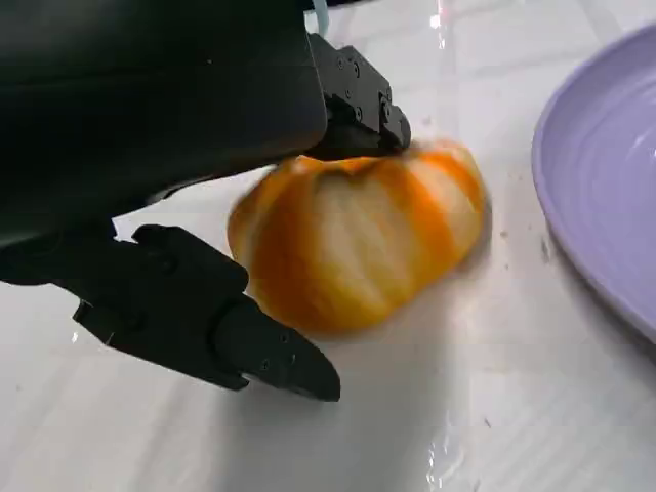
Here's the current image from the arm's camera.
From the camera, how far is the bread at (x=353, y=241)?
A) 142 millimeters B) 76 millimeters
A

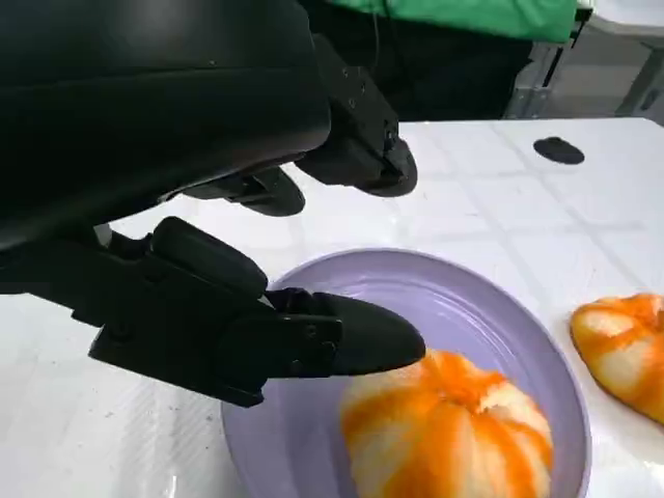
From the camera, how far is the plate at (x=458, y=305)?
A) 100 millimeters B) 59 millimeters C) 290 millimeters D) 170 millimeters
C

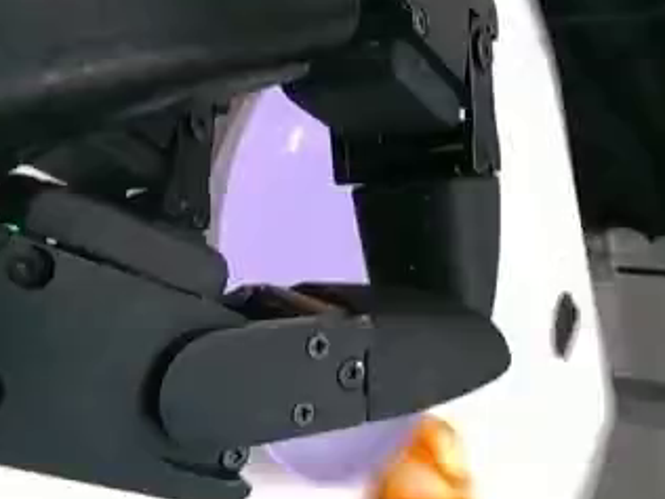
From the camera, how far is the spot at (x=510, y=129)?
A) 575 millimeters B) 1208 millimeters
A

